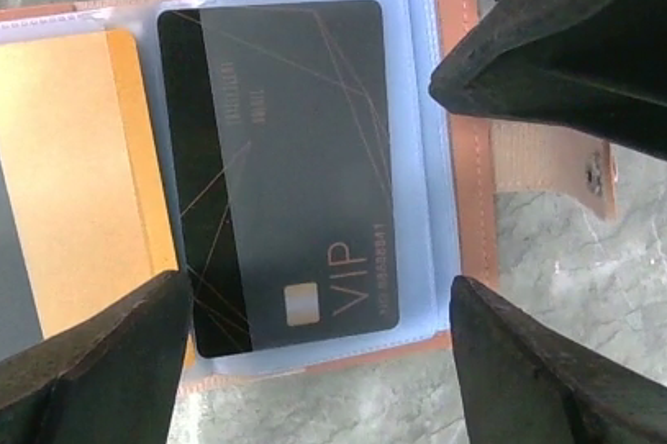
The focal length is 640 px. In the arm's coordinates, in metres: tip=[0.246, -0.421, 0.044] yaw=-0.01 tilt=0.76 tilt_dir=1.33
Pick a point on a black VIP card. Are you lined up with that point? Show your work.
Black VIP card: pixel (277, 97)
Going straight down, the gripper lands at: (317, 273)
Error right in the picture ~ -0.009 m
Error up in the picture ~ 0.045 m
Picture right, in the arm's axes = (cos(yaw), sin(yaw)) = (cos(-0.01), sin(-0.01)) = (1.000, -0.010)
Picture up, in the arm's axes = (-sin(yaw), cos(yaw)) = (0.010, 1.000)
Move = error right * picture right + error up * picture up = -0.009 * (1.000, -0.010) + 0.045 * (0.010, 1.000) = (-0.009, 0.045) m
New position = tip + move = (0.246, -0.421) + (-0.009, 0.045) = (0.237, -0.376) m
Length of the move = sqrt((-0.009)**2 + 0.045**2) = 0.046 m
Lined up (within 0.02 m)? 0.046 >= 0.02, so no
